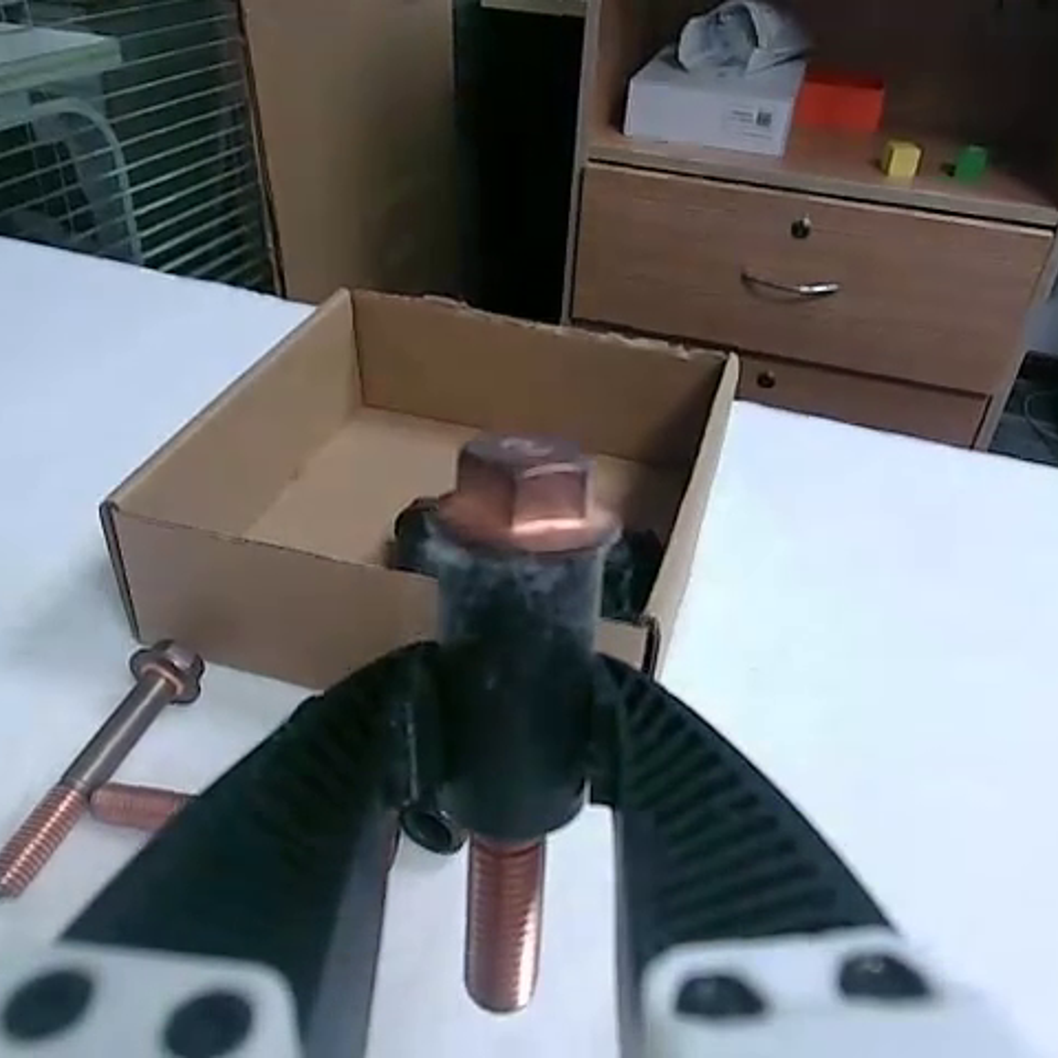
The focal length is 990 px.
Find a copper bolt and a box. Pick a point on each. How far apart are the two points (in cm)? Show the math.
Copper bolt: pixel (505, 871), depth ≈ 12.7 cm
Box: pixel (735, 111), depth ≈ 108.3 cm
Offset in the image plane ≈ 54.1 cm
Depth offset = 108.3 − 12.7 = 95.6 cm
Straight-line distance = √(offset in the image plane² + depth offset²) = √(54.1² + 95.6²) = 109.8 cm
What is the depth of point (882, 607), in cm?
32.6
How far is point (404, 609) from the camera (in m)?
0.253
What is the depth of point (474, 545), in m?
0.105
